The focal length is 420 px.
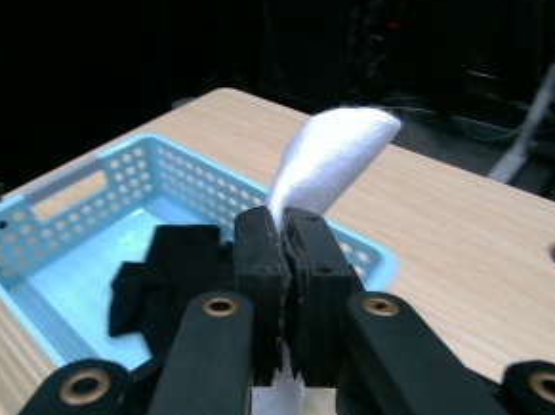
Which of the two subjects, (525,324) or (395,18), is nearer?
(525,324)

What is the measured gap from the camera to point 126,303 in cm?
33.6

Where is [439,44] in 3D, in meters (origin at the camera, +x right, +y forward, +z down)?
(0.621, 1.671, -0.630)

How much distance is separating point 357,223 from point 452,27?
1422 millimetres

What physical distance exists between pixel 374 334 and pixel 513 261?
41.4cm

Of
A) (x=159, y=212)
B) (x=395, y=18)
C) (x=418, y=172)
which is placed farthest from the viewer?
(x=395, y=18)

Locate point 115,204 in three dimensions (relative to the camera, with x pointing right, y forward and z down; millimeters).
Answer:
(-173, 427, -3)

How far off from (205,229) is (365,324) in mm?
348

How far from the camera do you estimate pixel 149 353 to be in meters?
0.322

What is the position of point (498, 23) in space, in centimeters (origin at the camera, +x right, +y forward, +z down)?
(88.5, 176.4, -74.1)

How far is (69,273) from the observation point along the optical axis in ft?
1.257

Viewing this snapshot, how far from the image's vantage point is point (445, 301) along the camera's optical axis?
1.240ft

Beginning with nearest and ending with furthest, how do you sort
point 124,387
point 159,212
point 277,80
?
point 124,387
point 159,212
point 277,80

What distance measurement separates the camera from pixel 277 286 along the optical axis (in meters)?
0.080

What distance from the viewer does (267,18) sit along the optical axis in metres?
1.505

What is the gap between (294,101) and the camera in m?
1.710

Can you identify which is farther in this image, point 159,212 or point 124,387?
point 159,212

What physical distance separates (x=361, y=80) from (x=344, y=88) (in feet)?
1.255

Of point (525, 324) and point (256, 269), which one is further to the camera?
point (525, 324)

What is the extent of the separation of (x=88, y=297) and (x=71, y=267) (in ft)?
0.151

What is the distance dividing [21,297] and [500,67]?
202.0cm

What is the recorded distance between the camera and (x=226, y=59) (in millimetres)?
1528

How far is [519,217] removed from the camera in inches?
18.44
